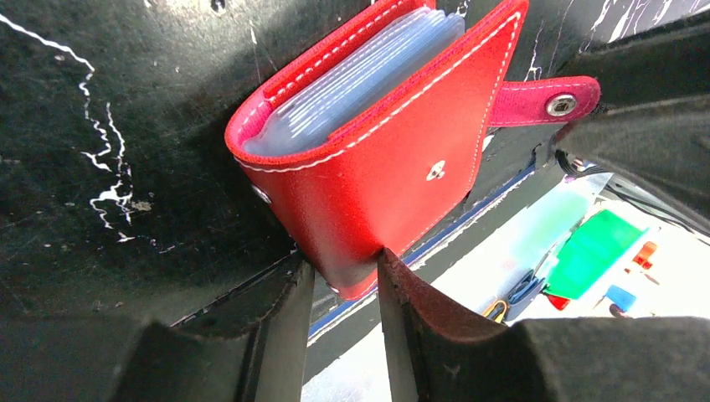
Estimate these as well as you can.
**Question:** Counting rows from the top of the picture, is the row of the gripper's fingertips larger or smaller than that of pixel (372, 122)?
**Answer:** Larger.

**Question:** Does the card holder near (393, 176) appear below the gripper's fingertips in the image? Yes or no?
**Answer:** No.

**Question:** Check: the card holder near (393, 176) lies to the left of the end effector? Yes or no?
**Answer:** No.

